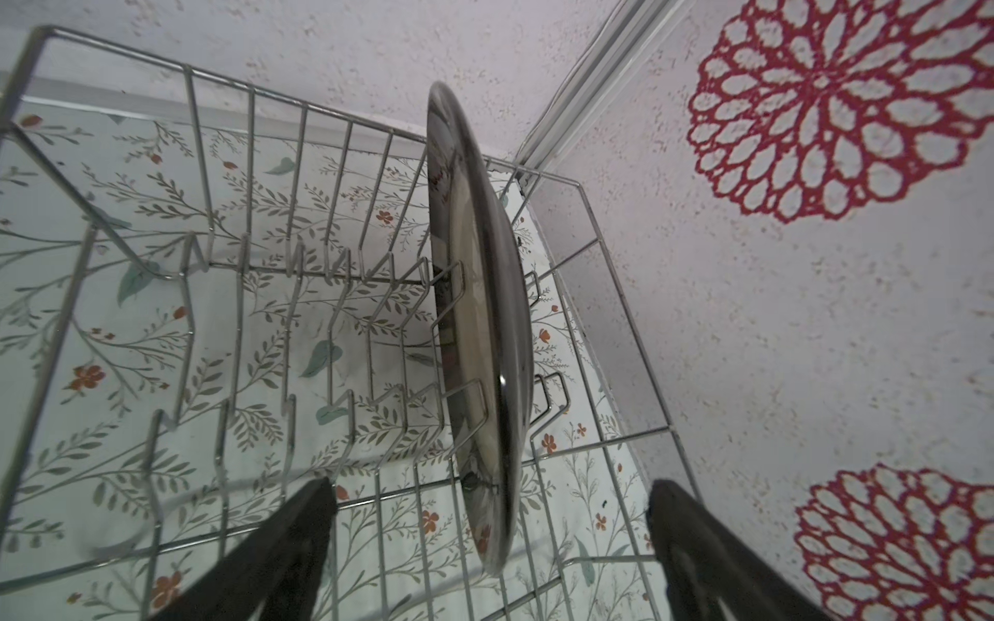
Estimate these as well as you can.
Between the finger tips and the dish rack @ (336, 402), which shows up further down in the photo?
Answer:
The finger tips.
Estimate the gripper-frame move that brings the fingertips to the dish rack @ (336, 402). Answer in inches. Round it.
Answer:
4 in left / 3 in down / 5 in forward.
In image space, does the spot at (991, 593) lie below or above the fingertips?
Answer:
Below.
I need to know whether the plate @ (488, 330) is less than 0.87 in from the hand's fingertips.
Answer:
No.
